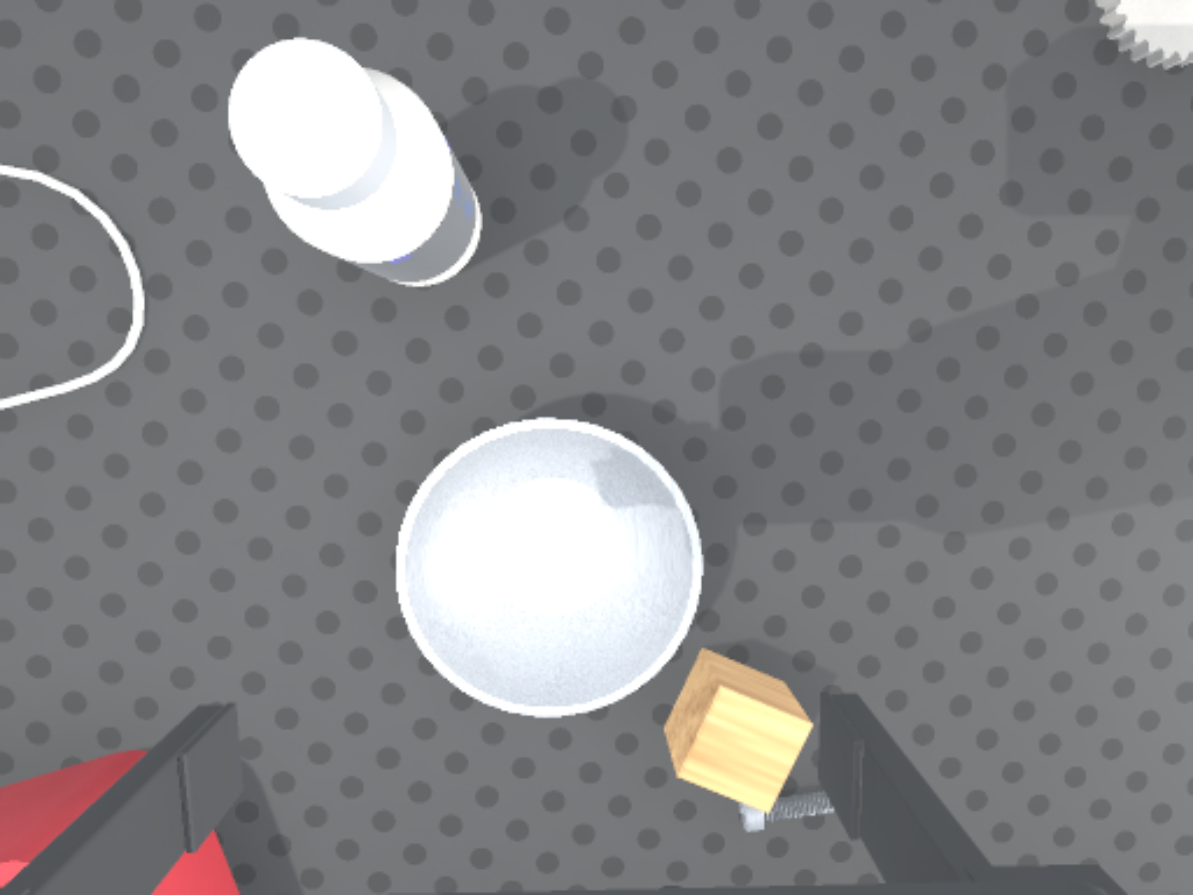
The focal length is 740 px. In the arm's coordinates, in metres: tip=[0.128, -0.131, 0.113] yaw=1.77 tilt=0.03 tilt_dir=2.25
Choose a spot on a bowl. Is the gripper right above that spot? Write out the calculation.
Bowl: pixel (548, 567)
Spot straight below the gripper: (548, 537)
Offset right in the image: about 0.000 m
Offset up in the image: about -0.011 m
Image right, in the arm's axes = (cos(yaw), sin(yaw)) = (cos(1.77), sin(1.77)) = (-0.198, 0.980)
Image up, in the arm's axes = (-sin(yaw), cos(yaw)) = (-0.980, -0.198)
Move = offset right * image right + offset up * image up = 0.000 * (-0.198, 0.980) + (-0.011) * (-0.980, -0.198) = (0.011, 0.002) m
Target = tip + move = (0.128, -0.131) + (0.011, 0.002) = (0.139, -0.129) m
Length of the move = sqrt(0.011^2 + 0.002^2) = 0.011 m
Lined up (within 0.02 m)? 0.011 < 0.02, so yes
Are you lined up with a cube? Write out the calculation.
Cube: pixel (735, 730)
Spot straight below the gripper: (548, 537)
Offset right in the image: about 0.061 m
Offset up in the image: about -0.059 m
Image right, in the arm's axes = (cos(yaw), sin(yaw)) = (cos(1.77), sin(1.77)) = (-0.198, 0.980)
Image up, in the arm's axes = (-sin(yaw), cos(yaw)) = (-0.980, -0.198)
Move = offset right * image right + offset up * image up = 0.061 * (-0.198, 0.980) + (-0.059) * (-0.980, -0.198) = (0.046, 0.071) m
Target = tip + move = (0.128, -0.131) + (0.046, 0.071) = (0.174, -0.060) m
Length of the move = sqrt(0.046^2 + 0.071^2) = 0.085 m
Lined up (within 0.02 m)? 0.085 >= 0.02, so no
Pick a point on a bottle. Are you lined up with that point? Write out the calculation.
Bottle: pixel (355, 161)
Spot straight below the gripper: (548, 537)
Offset right in the image: about -0.034 m
Offset up in the image: about 0.104 m
Image right, in the arm's axes = (cos(yaw), sin(yaw)) = (cos(1.77), sin(1.77)) = (-0.198, 0.980)
Image up, in the arm's axes = (-sin(yaw), cos(yaw)) = (-0.980, -0.198)
Move = offset right * image right + offset up * image up = -0.034 * (-0.198, 0.980) + 0.104 * (-0.980, -0.198) = (-0.095, -0.054) m
Target = tip + move = (0.128, -0.131) + (-0.095, -0.054) = (0.033, -0.185) m
Length of the move = sqrt((-0.095)^2 + (-0.054)^2) = 0.109 m
Lined up (within 0.02 m)? 0.109 >= 0.02, so no
